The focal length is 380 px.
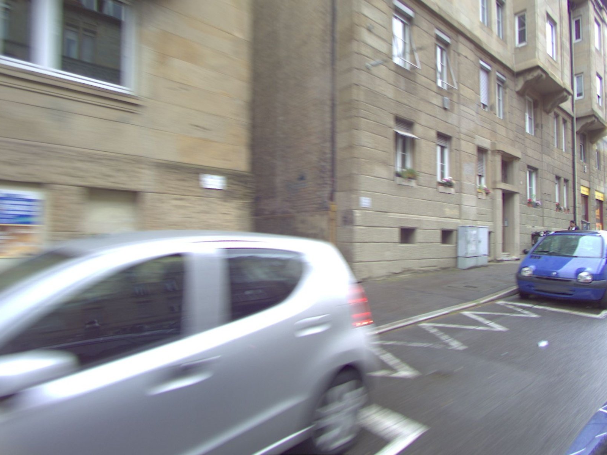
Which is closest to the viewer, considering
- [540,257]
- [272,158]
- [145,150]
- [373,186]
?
[145,150]

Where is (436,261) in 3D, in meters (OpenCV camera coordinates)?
(4.00, 0.99, 11.30)

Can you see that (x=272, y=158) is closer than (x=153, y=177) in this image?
No

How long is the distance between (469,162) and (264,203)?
7.07 meters

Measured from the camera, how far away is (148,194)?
5.94 m

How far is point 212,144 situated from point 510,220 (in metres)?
13.3

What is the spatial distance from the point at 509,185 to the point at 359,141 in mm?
8343

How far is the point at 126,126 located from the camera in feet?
19.0

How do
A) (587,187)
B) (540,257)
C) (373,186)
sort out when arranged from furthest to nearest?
1. (587,187)
2. (373,186)
3. (540,257)

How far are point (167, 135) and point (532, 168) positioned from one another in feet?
55.9

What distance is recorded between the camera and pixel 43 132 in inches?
202

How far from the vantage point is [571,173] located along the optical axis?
20.3 m

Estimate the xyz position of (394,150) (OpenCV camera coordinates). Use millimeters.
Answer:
(2456, -2007, 10119)

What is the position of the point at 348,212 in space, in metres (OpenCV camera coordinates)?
(1.10, -0.35, 9.25)

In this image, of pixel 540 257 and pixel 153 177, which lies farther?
pixel 540 257

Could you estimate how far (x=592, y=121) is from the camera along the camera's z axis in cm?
2104

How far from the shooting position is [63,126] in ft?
17.3

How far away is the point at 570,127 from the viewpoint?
2062cm

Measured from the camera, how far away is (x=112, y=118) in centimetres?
568

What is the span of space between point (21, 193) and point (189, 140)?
2489mm

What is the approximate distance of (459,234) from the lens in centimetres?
1216

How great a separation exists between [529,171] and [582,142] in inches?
312

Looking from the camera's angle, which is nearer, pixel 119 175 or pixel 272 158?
pixel 119 175
